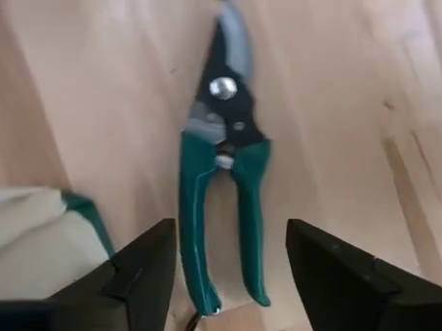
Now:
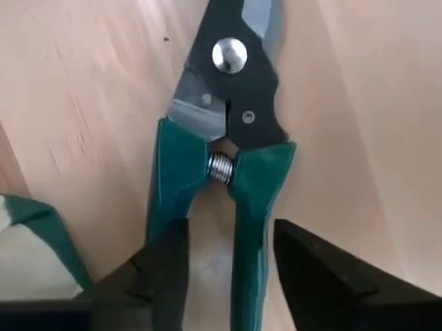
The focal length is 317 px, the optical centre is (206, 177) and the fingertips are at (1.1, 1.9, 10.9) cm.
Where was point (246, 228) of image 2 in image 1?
[245, 200]
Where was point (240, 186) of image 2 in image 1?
[238, 171]
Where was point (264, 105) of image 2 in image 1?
[248, 118]
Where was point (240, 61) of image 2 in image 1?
[230, 91]
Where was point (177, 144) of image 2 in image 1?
[194, 148]
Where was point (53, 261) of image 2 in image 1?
[93, 237]
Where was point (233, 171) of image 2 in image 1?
[233, 162]
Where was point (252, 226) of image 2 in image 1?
[248, 198]
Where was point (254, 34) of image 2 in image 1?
[237, 75]
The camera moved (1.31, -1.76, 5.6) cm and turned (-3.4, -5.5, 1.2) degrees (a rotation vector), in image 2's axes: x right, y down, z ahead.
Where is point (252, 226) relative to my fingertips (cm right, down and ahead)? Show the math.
Match in image 1: (248, 198)
Lens distortion: small
Without the rotation = (248, 198) rotated by (3.4, 5.5, -1.2) degrees = (280, 178)
Disparity in y = 178 − 226 = -48 px
Pixels from centre = 178 − 177 = 1 px
Depth = (focal length × move down − pixels from centre × move ahead) ÷ disparity = (317 × (-1.76) − 1 × 5.6) ÷ (-48) = (-557.92 − 5.6) ÷ (-48) = -563.52 ÷ (-48) = 11.7 cm
Right of the camera = (x − centre x) × depth ÷ focal length = (252 − 206) × 11.7 ÷ 317 = 1.7 cm
Down from the camera = (y − centre y) × depth ÷ focal length = (226 − 177) × 11.7 ÷ 317 = 1.8 cm
From the fingertips = (right, down, depth) − fingertips = (1.7, 1.8, 11.7) − (1.1, 1.9, 10.9) = (0.6, -0.1, 0.8) cm
Between the fingers? maybe
